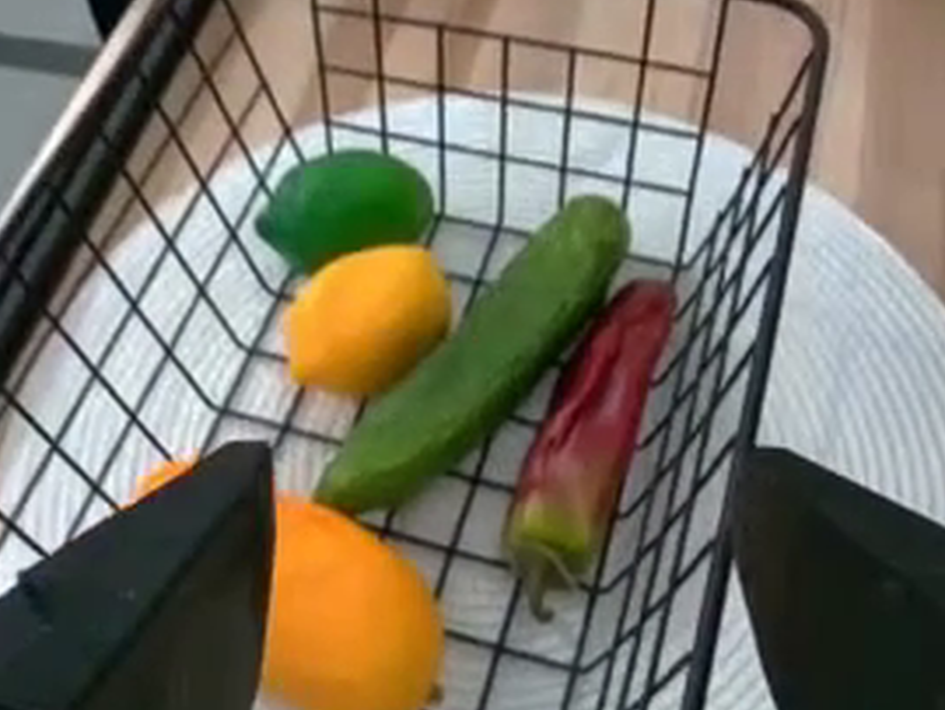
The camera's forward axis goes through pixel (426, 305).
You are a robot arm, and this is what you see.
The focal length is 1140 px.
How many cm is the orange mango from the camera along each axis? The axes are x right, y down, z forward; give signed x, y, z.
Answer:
(-2.5, 9.2, 33.5)
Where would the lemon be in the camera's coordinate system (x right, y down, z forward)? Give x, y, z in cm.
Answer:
(-2.2, 0.5, 40.7)
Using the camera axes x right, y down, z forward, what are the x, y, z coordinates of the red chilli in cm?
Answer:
(5.6, 4.0, 38.4)
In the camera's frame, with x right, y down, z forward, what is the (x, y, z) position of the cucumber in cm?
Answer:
(2.2, 1.7, 40.3)
